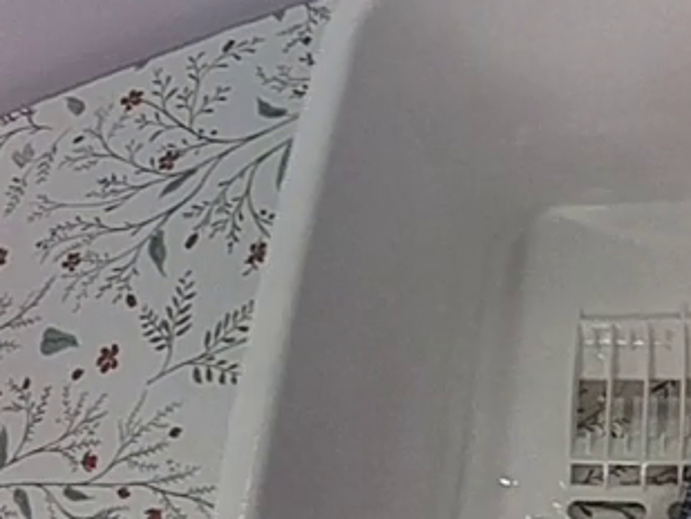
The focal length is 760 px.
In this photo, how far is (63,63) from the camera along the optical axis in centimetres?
55.3

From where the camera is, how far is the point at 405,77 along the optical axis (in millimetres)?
245

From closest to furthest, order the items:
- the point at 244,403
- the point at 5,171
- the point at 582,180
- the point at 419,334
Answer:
the point at 244,403
the point at 419,334
the point at 582,180
the point at 5,171

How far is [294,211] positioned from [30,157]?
1.327ft

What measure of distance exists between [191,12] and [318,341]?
0.388 meters

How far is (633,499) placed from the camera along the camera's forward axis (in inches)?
10.61

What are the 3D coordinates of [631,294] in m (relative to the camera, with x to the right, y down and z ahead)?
(0.120, 0.015, 0.305)

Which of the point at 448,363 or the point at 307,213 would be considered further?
the point at 448,363

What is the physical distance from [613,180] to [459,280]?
0.263 ft

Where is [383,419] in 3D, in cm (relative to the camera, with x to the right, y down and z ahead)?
(1.1, 5.0, 23.4)

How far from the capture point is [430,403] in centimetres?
26.8

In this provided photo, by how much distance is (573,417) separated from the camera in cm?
29.2

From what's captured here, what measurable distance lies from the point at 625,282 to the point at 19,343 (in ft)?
1.185

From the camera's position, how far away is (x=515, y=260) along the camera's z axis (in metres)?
0.334

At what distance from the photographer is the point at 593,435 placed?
0.936 ft

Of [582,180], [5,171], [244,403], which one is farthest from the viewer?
[5,171]

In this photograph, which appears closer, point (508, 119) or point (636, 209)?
point (508, 119)

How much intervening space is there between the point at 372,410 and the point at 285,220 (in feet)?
0.215

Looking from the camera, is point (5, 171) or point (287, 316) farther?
point (5, 171)

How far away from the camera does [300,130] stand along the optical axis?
21.6 centimetres

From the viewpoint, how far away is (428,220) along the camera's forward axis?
26.9 centimetres

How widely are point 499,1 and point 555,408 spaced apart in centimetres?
16.2

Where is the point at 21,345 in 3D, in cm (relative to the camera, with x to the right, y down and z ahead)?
(-20.6, 5.6, 45.4)
